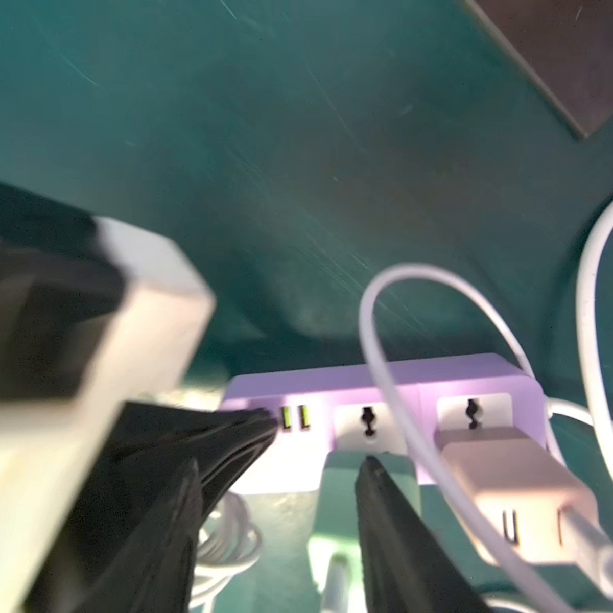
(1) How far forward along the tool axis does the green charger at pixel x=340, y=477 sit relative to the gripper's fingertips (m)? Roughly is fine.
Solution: About 0.03 m.
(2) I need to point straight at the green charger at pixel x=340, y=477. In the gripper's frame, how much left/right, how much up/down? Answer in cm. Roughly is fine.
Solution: 2 cm to the right and 4 cm down.
